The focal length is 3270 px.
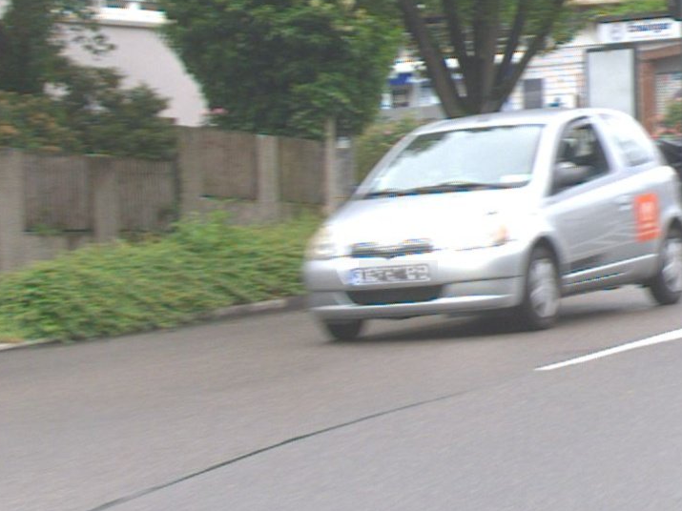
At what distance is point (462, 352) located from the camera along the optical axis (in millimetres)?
20852

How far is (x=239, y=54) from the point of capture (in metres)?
42.9

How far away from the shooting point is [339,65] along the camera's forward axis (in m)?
41.9

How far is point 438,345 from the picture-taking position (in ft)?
68.7

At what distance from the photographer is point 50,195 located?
32.5 meters

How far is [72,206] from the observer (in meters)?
33.1

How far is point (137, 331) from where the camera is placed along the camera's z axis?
2563 cm

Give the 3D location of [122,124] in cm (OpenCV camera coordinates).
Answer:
(-241, -145, 3622)

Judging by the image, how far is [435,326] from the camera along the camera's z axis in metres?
23.4

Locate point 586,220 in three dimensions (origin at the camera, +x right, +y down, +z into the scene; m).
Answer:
(1.66, -0.24, 22.18)

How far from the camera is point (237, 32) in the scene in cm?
4291

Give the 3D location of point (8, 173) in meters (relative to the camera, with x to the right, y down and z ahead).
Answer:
(-3.22, -0.79, 31.76)
